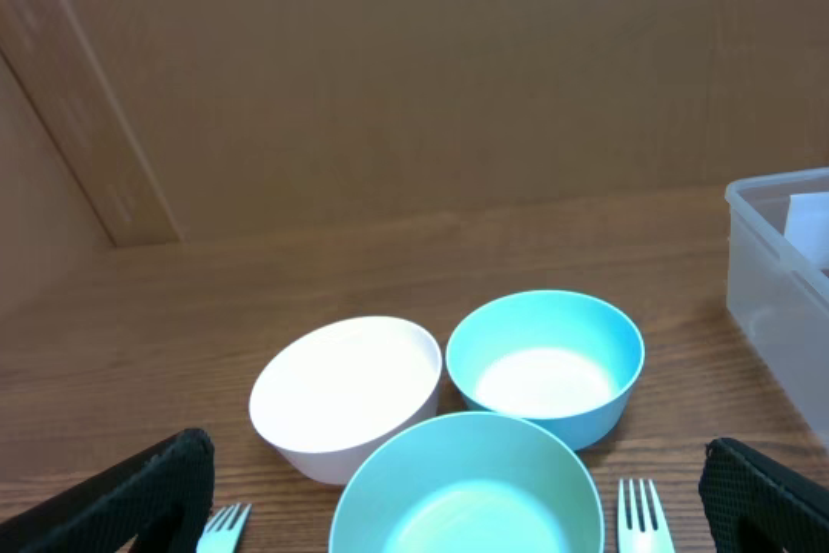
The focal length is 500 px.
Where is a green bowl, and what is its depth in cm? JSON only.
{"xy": [476, 484], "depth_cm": 27.3}
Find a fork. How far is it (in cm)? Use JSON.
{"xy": [223, 529], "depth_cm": 27.1}
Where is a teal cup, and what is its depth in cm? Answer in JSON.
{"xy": [547, 346], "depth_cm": 37.0}
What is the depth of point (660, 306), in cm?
40.0
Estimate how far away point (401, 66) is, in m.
0.528
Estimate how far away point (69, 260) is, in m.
0.622
